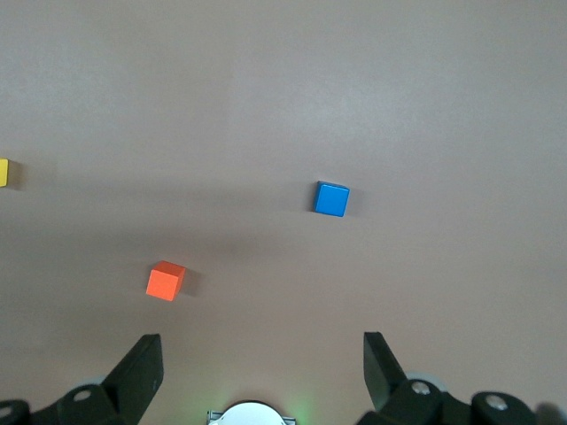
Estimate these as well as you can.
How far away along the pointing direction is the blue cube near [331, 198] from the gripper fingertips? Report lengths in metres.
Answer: around 0.427 metres
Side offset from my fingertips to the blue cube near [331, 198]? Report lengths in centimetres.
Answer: right 9.3 centimetres
